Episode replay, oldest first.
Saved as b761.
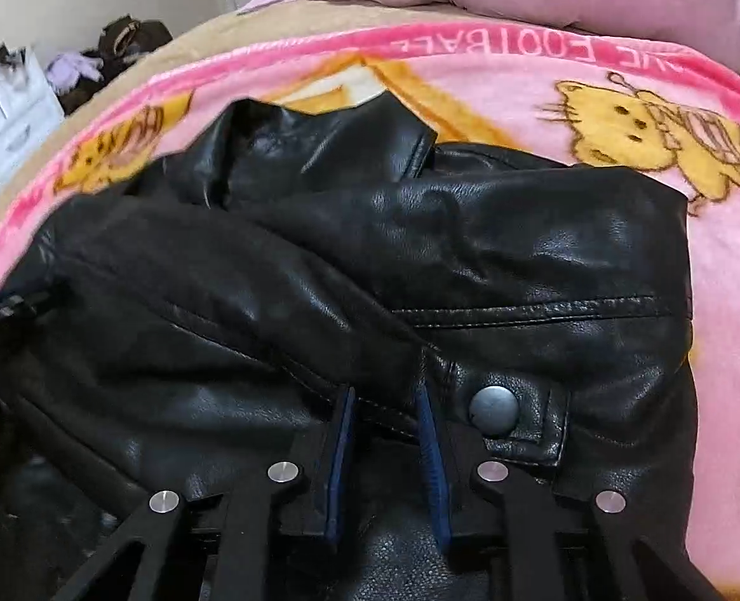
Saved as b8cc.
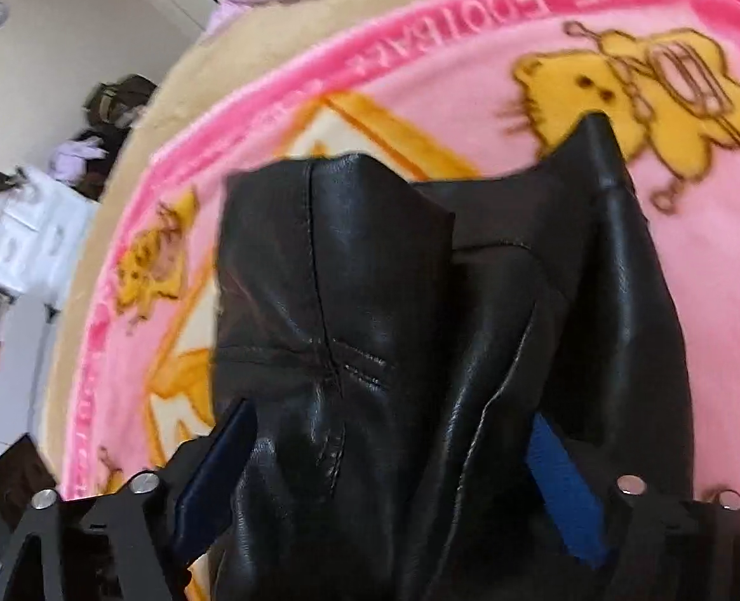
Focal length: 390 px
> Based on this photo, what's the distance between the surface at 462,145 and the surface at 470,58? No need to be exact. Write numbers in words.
Eleven centimetres
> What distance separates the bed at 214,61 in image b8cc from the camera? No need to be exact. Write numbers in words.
Eighty-nine centimetres
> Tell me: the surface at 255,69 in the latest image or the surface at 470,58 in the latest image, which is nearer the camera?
The surface at 470,58 in the latest image
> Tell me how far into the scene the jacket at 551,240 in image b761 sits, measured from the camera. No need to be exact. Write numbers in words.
Thirteen centimetres
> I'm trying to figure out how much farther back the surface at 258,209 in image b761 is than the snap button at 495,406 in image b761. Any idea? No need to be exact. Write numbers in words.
Seven centimetres
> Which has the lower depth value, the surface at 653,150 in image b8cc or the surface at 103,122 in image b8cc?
The surface at 653,150 in image b8cc
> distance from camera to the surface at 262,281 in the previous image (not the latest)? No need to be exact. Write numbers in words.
Fifteen centimetres
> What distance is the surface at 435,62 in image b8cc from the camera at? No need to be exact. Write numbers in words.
Thirty-three centimetres
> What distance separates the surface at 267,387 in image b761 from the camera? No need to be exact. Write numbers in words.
Fourteen centimetres
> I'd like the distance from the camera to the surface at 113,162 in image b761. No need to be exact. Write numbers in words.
Thirty-seven centimetres
